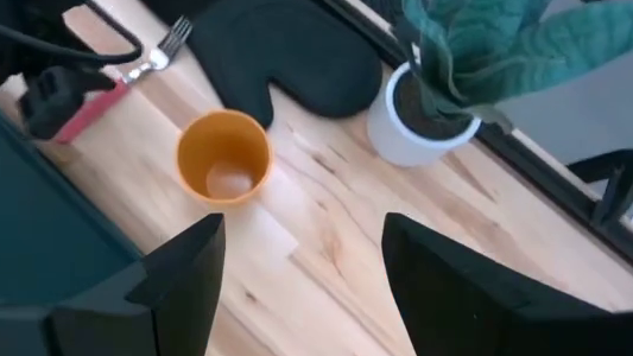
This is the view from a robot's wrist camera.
1. If the image's left-right axis were reversed, which side of the orange-yellow cup would the green plant be on: right or left?
left
2. In a left-to-right scan of the image, is the green plant met after or before the midpoint?
after
